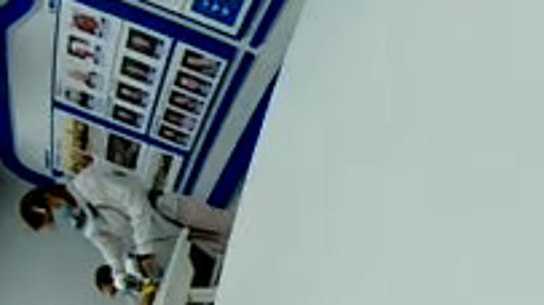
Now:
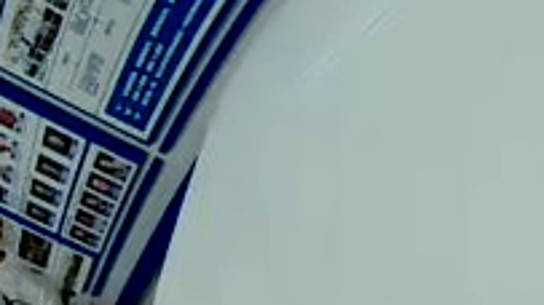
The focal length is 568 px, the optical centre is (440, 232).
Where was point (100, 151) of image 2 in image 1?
[187, 49]
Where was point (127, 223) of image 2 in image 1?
[218, 119]
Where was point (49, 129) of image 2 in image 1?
[133, 31]
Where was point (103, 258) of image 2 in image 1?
[193, 155]
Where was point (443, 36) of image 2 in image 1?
out of view
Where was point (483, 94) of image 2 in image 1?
out of view
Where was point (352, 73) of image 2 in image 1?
out of view
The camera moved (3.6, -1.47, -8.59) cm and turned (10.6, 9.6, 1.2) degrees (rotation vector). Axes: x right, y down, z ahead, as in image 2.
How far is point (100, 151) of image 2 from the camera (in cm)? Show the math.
In image 1: (187, 49)
Lens distortion: too large to triangulate
Estimated depth ≈ 257.9 cm
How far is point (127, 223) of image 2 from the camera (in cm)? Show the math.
In image 1: (218, 119)
Lens distortion: too large to triangulate
Estimated depth ≈ 298.7 cm
